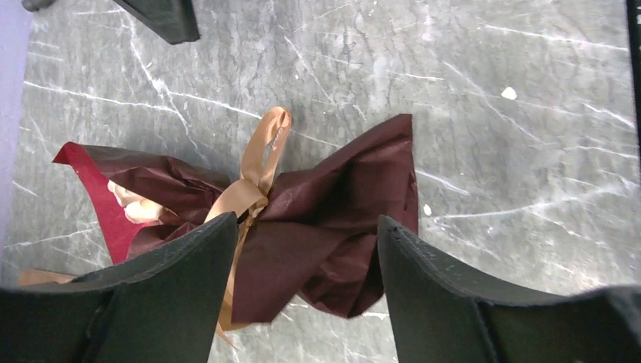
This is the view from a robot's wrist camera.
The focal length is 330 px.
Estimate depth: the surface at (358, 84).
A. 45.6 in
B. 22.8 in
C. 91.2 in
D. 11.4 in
D
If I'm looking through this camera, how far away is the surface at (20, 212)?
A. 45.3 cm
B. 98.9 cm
A
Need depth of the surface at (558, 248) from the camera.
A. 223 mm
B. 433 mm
A
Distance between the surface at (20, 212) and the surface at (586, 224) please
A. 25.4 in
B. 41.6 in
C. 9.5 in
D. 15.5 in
A
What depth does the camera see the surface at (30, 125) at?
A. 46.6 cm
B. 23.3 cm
A
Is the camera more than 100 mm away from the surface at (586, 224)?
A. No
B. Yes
B
